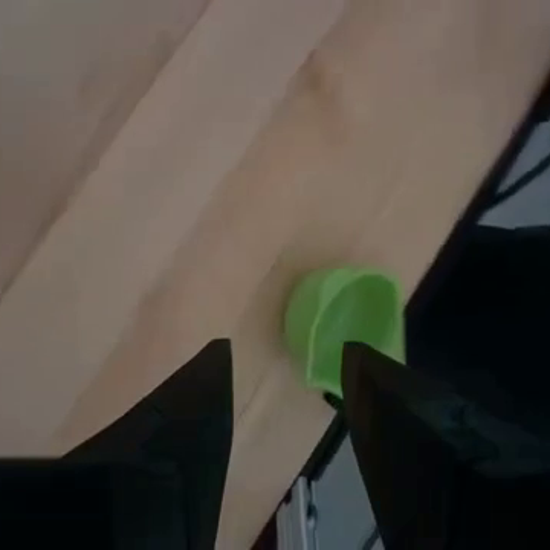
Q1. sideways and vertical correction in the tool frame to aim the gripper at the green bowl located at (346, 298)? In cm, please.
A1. right 3.9 and down 4.1

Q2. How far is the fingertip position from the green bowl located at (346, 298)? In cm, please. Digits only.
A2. 15.2

